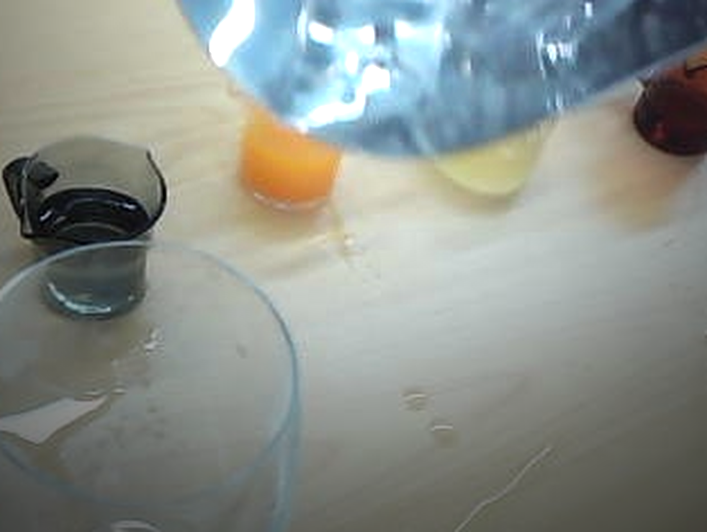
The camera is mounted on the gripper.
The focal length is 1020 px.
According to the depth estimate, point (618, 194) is 576 mm from the camera.
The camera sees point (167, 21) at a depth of 590 mm.
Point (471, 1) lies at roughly 185 mm from the camera.
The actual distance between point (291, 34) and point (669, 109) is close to 457 mm.
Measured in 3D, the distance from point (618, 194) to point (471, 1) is 410 mm.
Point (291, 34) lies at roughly 174 mm from the camera.
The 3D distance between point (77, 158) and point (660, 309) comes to 295 mm.
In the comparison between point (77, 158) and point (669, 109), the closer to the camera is point (77, 158).
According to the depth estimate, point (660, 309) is 525 mm from the camera.
